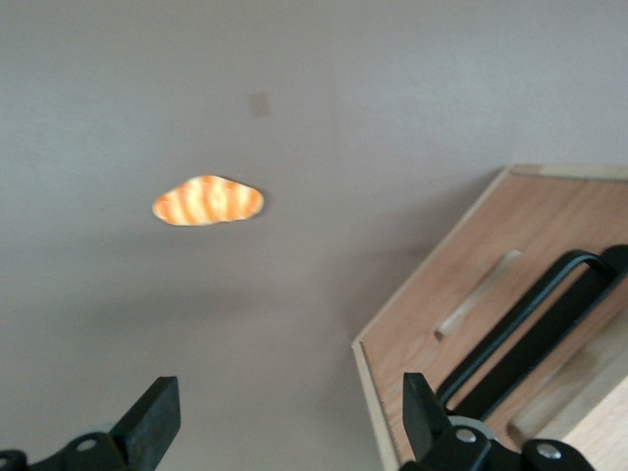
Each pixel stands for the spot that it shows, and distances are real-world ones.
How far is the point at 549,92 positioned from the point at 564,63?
38 mm

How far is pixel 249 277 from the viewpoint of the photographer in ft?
1.70

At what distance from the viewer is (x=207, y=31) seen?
445 millimetres

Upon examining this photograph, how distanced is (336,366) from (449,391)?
277 mm

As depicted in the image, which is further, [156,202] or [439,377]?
[156,202]

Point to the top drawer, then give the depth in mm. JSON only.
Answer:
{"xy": [491, 313], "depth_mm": 340}

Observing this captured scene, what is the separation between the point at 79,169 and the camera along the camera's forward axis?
0.47 m

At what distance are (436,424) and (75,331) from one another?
1.828ft

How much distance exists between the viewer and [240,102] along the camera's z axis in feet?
1.53

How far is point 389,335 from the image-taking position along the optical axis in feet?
1.54

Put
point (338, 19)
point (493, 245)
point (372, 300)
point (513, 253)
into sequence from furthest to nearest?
1. point (372, 300)
2. point (338, 19)
3. point (493, 245)
4. point (513, 253)

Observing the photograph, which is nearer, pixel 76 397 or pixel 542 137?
pixel 542 137

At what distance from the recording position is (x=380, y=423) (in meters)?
0.37

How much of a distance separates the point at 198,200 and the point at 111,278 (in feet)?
0.56

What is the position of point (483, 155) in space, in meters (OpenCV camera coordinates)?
(0.217, -0.112, 0.495)

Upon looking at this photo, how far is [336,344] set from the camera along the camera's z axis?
0.55m

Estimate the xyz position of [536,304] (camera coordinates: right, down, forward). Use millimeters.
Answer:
(157, 46, 271)

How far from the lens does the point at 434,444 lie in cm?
10.2
